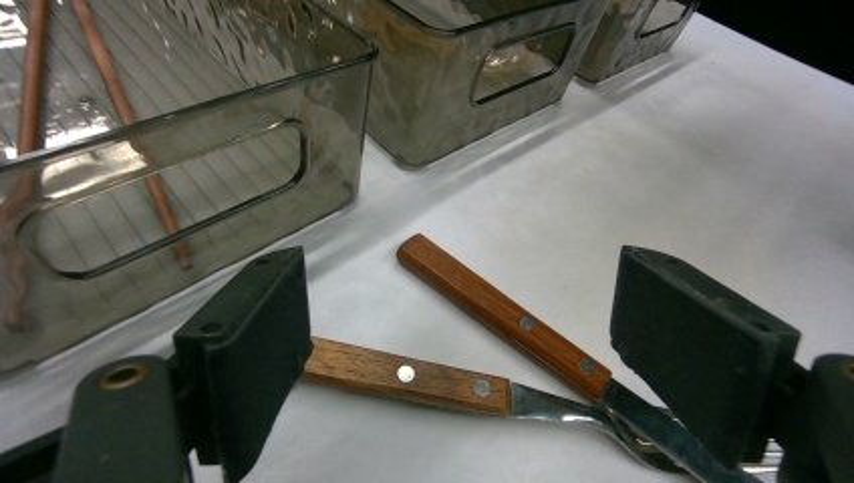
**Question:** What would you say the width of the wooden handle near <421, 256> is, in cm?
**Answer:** 1.4 centimetres.

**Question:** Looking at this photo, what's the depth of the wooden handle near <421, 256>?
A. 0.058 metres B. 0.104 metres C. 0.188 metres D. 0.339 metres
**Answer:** C. 0.188 metres

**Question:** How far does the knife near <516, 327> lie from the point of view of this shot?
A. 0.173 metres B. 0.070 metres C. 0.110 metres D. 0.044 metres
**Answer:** A. 0.173 metres

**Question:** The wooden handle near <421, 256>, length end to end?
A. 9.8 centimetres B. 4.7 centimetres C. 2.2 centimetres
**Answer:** A. 9.8 centimetres

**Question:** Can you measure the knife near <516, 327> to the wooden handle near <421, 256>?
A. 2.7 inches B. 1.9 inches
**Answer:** B. 1.9 inches

